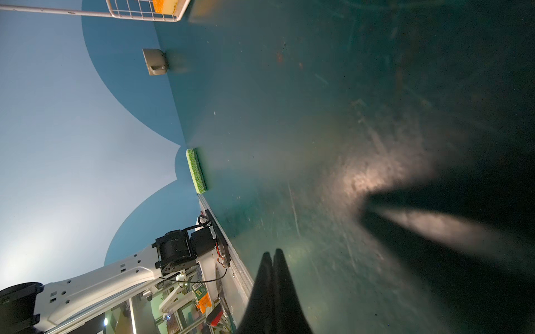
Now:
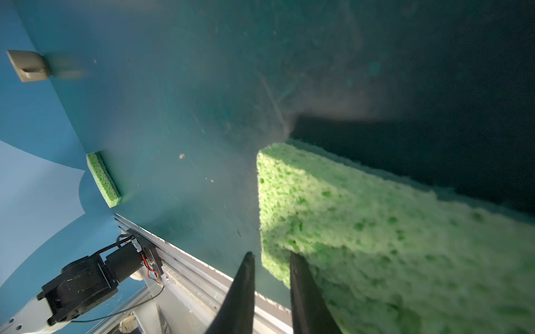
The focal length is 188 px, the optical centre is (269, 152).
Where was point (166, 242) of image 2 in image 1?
[240, 259]
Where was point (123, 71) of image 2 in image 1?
[243, 154]
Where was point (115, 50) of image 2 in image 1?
[240, 136]
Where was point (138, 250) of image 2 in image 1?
[213, 237]
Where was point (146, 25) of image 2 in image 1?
[287, 168]
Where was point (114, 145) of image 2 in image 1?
[212, 166]
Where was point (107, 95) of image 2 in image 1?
[218, 141]
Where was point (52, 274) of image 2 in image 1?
[154, 219]
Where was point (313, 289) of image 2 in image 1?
moved
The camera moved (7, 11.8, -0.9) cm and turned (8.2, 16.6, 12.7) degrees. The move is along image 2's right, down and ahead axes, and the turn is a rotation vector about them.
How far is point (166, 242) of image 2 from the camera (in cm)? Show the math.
In image 1: (240, 259)
Lens distortion: small, but non-square pixels can throw off triangulation
Depth by eye ≈ 31.3 cm
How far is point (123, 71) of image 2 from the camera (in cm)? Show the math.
In image 1: (243, 154)
Lens distortion: small, but non-square pixels can throw off triangulation
Depth by eye ≈ 19.0 cm
